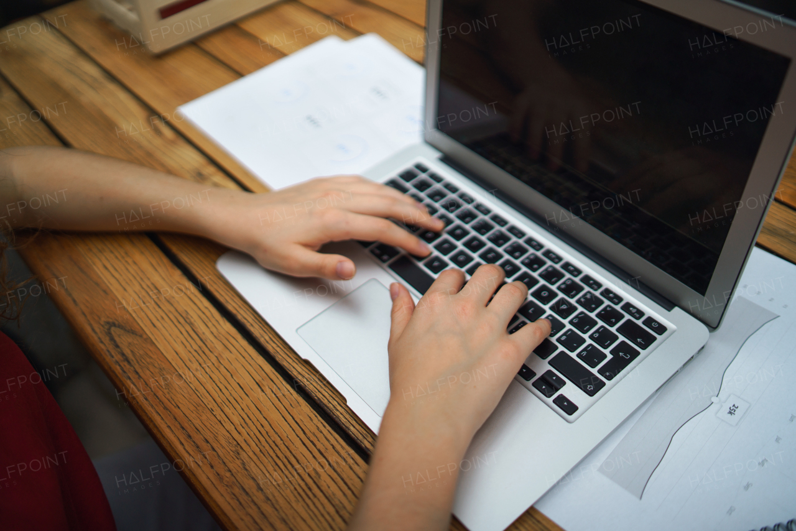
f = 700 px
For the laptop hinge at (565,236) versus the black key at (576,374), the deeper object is the laptop hinge.
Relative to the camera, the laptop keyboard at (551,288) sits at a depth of 21 inches.
